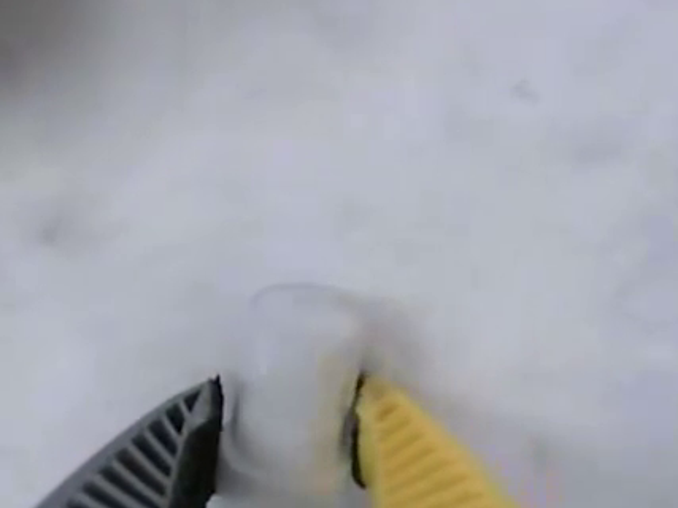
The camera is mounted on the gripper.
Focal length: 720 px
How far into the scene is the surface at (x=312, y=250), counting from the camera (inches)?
Approx. 5 in.
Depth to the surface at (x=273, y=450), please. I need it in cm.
Approx. 12 cm.
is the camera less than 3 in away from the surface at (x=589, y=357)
No.
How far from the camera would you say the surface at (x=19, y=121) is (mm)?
Approx. 114 mm.
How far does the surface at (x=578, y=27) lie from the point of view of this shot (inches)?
Approx. 4 in.
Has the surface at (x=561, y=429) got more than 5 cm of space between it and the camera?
Yes.
